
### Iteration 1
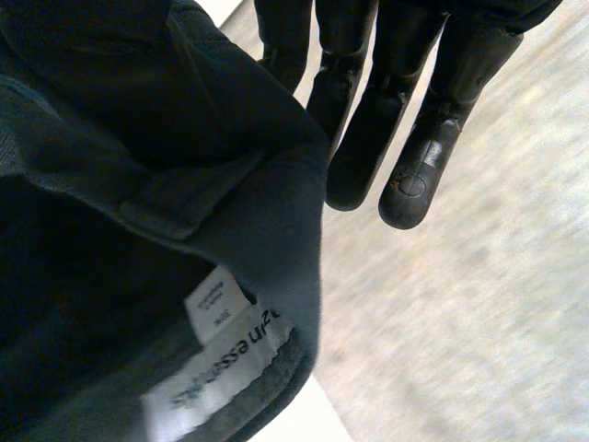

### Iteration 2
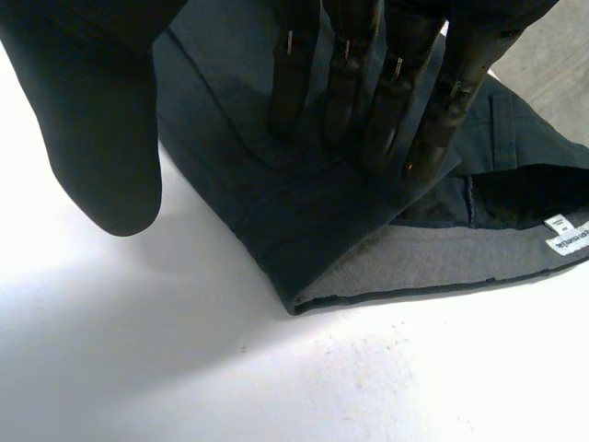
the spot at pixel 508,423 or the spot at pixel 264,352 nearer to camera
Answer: spot at pixel 264,352
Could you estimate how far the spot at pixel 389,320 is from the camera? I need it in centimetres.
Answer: 17.0

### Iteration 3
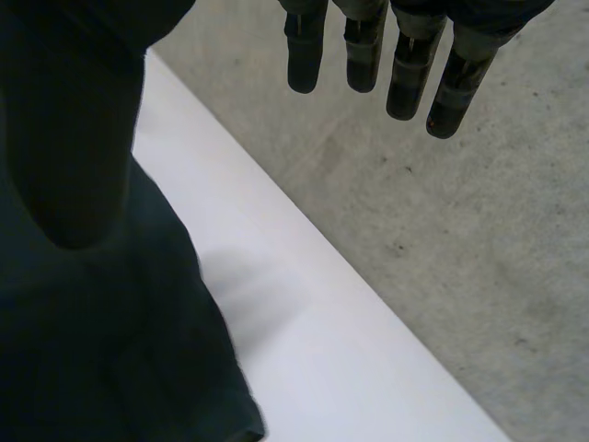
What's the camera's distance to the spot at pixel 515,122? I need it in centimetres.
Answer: 47.2
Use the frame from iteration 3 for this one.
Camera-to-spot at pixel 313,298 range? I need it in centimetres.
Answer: 40.6
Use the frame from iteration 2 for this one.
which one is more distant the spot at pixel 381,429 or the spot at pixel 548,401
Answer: spot at pixel 548,401
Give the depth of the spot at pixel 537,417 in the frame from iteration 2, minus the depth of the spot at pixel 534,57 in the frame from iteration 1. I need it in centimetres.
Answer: -39.4
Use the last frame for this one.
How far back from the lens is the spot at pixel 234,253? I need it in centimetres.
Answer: 36.1
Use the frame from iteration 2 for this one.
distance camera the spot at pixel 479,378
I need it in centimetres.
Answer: 18.5
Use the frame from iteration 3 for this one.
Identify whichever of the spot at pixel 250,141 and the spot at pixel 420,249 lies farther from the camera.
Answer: spot at pixel 250,141
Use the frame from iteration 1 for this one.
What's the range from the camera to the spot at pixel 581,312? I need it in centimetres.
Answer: 53.6
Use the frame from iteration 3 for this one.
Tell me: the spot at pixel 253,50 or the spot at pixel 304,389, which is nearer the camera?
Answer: spot at pixel 304,389
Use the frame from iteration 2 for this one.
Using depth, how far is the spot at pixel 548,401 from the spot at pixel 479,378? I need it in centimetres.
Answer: 6.0
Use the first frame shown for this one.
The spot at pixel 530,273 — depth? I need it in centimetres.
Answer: 57.0
